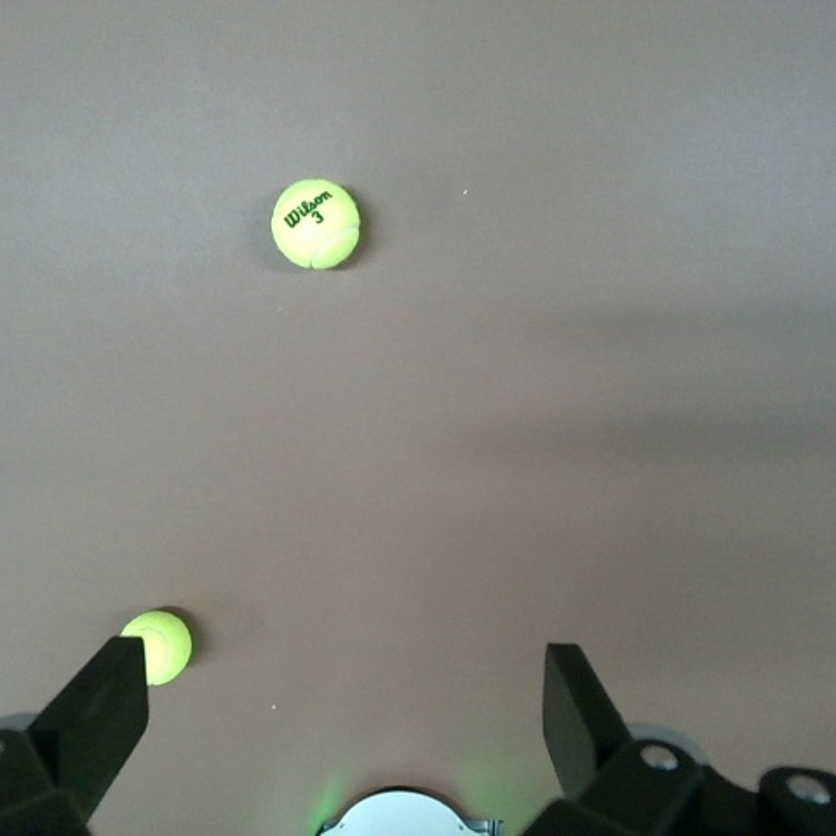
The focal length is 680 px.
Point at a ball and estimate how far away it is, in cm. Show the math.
Pixel: (316, 222)
Edge pixels: (316, 180), (316, 269)
Apparent span = 269 - 180 = 89 px
True span ≈ 6.7 cm
Depth = focal length × true span / apparent span = 680 × 6.7 / 89 = 51.2 cm
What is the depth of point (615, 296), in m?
0.571
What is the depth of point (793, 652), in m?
0.649
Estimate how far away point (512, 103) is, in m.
0.536
